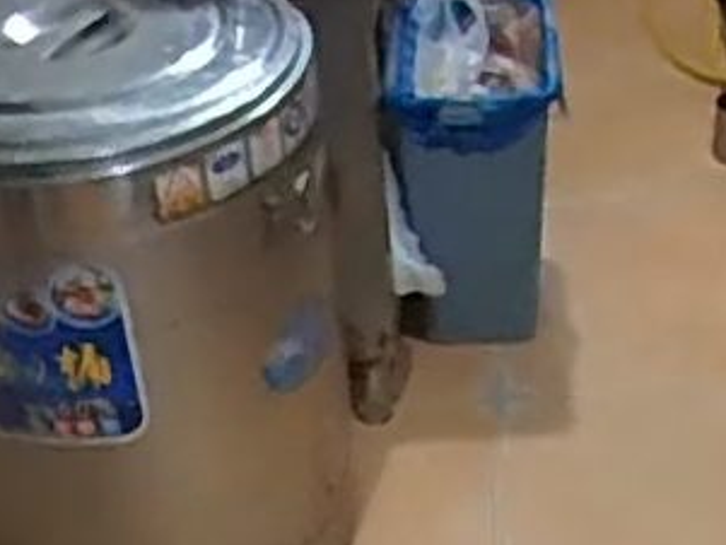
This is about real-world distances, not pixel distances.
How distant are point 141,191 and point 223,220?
4.21 inches

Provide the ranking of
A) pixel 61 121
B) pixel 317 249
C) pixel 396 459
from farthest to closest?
pixel 396 459 → pixel 317 249 → pixel 61 121

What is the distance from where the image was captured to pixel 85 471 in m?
1.726

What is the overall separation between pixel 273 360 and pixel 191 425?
0.124 m

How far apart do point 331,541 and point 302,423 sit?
0.584ft

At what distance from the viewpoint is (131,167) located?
1.548m

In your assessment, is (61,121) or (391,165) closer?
(61,121)

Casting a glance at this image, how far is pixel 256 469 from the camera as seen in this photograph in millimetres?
1800

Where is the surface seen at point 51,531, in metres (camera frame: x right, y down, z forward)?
(-0.374, 0.311, 1.765)

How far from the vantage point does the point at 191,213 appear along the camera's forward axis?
159.2cm

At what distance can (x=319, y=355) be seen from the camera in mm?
1814

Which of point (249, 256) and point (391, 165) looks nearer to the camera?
point (249, 256)

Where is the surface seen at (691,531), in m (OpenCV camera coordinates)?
(0.483, 0.382, 2.206)

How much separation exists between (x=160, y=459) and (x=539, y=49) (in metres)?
1.183

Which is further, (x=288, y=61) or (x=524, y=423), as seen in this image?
(x=524, y=423)

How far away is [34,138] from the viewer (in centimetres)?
157.2

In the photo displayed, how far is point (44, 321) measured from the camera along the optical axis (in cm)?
160.0

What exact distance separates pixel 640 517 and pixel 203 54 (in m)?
1.011

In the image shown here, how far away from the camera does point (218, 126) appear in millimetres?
1598

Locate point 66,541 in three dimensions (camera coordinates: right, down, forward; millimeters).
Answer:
(-358, 324, 1771)

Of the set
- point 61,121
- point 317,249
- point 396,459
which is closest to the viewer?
point 61,121

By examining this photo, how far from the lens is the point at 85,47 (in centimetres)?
173.0

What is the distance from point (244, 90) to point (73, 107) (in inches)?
7.40
